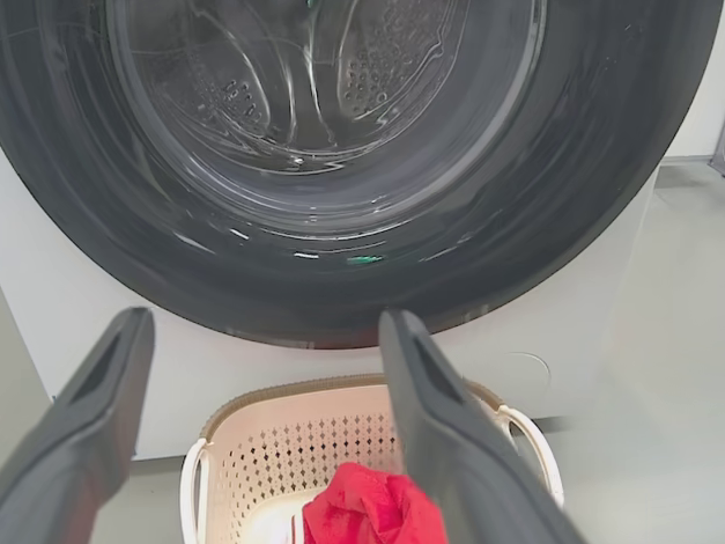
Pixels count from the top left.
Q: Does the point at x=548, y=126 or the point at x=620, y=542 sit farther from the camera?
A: The point at x=620, y=542
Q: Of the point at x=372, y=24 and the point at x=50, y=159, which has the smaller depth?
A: The point at x=50, y=159
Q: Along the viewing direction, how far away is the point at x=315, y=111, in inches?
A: 18.2 in
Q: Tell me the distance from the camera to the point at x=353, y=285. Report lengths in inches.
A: 18.2 in
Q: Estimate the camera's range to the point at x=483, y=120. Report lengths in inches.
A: 17.9 in
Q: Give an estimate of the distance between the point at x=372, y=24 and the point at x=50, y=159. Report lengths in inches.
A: 10.2 in
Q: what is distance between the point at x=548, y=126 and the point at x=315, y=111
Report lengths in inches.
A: 7.0 in
